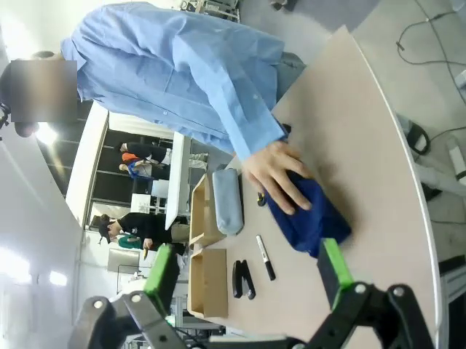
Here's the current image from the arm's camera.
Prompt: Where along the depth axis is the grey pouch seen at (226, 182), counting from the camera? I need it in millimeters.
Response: Approximately 840 mm.

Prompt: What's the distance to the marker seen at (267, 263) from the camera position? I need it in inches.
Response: Approximately 24.1 in.

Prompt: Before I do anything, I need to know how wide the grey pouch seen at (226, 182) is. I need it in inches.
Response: Approximately 3.2 in.

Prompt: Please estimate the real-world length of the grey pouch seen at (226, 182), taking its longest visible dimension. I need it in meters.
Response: Approximately 0.217 m.

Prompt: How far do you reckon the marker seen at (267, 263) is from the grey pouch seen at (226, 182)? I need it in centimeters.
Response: Approximately 31.9 cm.

